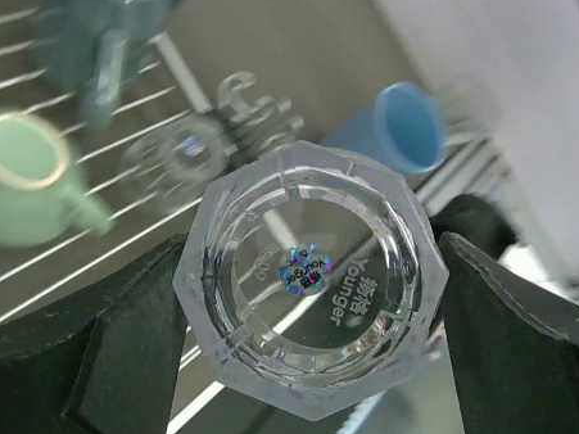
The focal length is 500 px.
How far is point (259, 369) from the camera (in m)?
0.121
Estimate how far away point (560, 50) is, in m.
0.645
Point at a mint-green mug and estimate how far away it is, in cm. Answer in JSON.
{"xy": [4, 173], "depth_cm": 28.1}
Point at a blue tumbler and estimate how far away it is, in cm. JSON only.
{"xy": [398, 130], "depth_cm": 51.3}
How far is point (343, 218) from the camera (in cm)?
12.3
